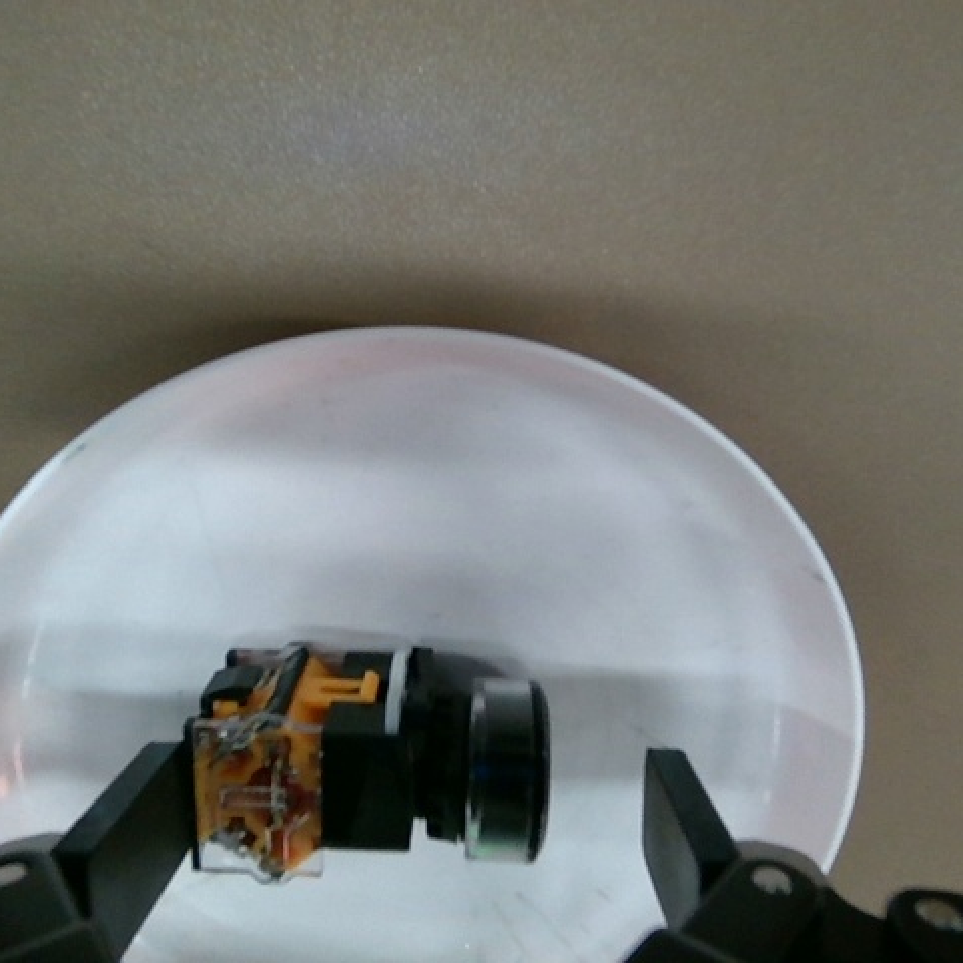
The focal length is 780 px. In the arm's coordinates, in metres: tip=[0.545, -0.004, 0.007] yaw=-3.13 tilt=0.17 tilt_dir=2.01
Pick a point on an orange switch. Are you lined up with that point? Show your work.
Orange switch: at (360, 755)
Spot straight below the gripper: (422, 767)
Offset right in the image ≈ -0.012 m
Offset up in the image ≈ 0.016 m
Image right, in the arm's axes = (cos(yaw), sin(yaw)) = (cos(-3.13), sin(-3.13)) = (-1.000, -0.012)
Image up, in the arm's axes = (-sin(yaw), cos(yaw)) = (0.012, -1.000)
Move = offset right * image right + offset up * image up = -0.012 * (-1.000, -0.012) + 0.016 * (0.012, -1.000) = (0.012, -0.016) m
Target = tip + move = (0.545, -0.004) + (0.012, -0.016) = (0.557, -0.020) m
Length of the move = sqrt(0.012^2 + (-0.016)^2) = 0.02000 m
Lined up (within 0.02 m)? 0.02000 >= 0.02, so no
